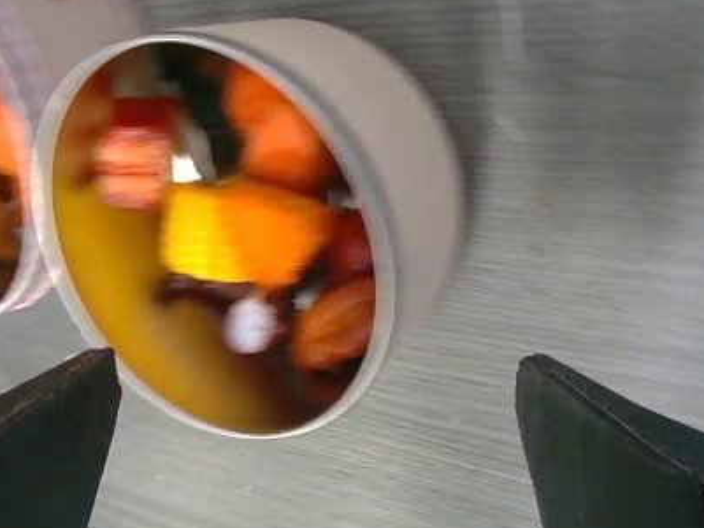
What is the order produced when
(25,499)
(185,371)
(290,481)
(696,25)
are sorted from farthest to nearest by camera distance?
1. (290,481)
2. (185,371)
3. (696,25)
4. (25,499)

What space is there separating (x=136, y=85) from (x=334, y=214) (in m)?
0.071

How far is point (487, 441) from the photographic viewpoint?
0.803ft

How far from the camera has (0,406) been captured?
10.4 cm

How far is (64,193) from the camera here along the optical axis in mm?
207

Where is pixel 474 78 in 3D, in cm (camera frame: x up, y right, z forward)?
(5.3, 3.5, 20.0)

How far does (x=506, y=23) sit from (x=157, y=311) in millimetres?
145

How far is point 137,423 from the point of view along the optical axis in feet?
1.082

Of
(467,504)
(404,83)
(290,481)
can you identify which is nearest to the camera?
(404,83)

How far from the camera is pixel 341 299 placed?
0.194 meters

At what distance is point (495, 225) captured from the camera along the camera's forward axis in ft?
0.702

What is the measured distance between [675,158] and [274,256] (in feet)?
0.368

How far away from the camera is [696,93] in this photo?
17.8 cm

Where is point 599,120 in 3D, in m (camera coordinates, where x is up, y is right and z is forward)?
(0.039, 0.067, 0.190)

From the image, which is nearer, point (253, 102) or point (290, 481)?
point (253, 102)

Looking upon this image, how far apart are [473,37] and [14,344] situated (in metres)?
0.281

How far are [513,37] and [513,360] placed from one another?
0.101 meters

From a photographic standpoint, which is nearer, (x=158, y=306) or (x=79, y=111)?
(x=79, y=111)

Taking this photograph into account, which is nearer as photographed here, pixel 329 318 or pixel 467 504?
pixel 329 318

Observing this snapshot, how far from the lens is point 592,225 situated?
7.93 inches

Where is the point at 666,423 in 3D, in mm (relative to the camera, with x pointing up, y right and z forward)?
(-23, 45, 101)

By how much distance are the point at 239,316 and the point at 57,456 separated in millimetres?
97

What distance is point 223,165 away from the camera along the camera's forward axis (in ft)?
0.690
